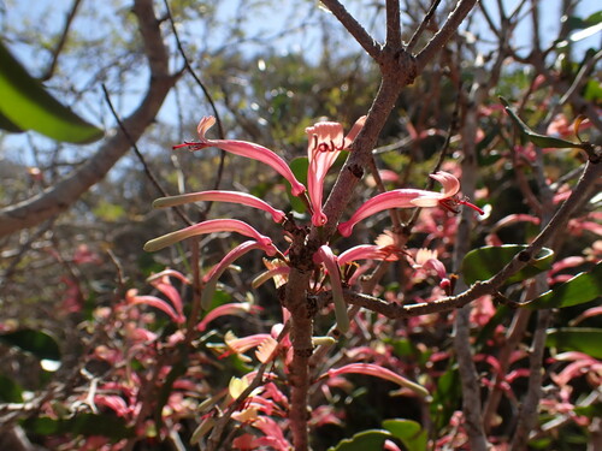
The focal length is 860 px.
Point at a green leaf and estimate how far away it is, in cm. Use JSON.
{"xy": [81, 426], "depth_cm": 36.9}
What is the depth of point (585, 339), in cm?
34.0
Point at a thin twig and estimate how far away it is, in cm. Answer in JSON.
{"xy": [141, 156], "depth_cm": 31.9}
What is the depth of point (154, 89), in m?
0.423
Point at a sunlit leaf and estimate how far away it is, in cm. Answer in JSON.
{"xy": [499, 260], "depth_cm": 26.7}
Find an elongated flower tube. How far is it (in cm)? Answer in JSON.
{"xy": [411, 201], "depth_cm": 23.9}
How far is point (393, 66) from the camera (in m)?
0.234
